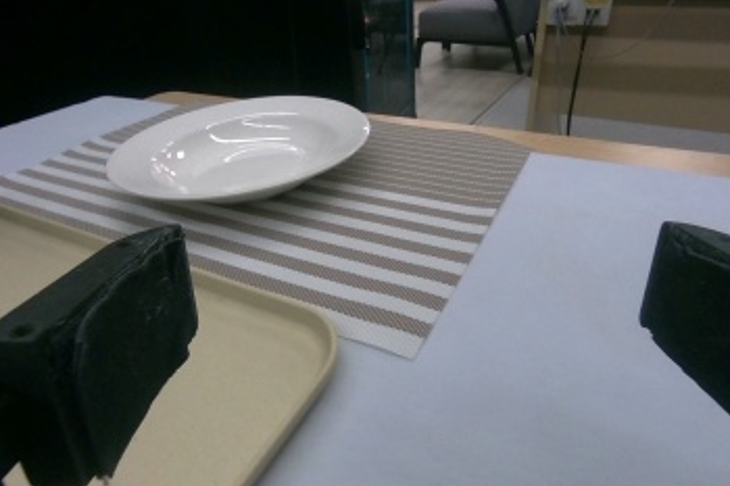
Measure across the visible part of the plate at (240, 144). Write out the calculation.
Actual span ≈ 20.6 cm
Opposite edges: (106, 178), (370, 125)
Span in the image = √((370 - 106)² + (178 - 125)²) = 269 px
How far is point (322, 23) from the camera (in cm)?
145.2
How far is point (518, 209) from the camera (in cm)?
33.0
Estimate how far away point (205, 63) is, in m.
1.220
